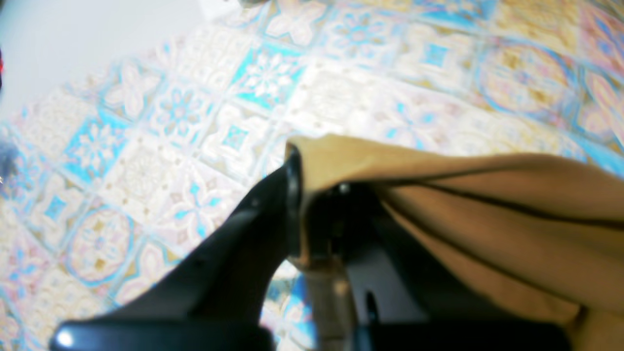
From the viewpoint of this photo, point (602, 83) is 9 inches away.
Of point (310, 332) and point (262, 36), the lower depth value goes to point (310, 332).
The distance between the lens and point (395, 14) is 12 inches.
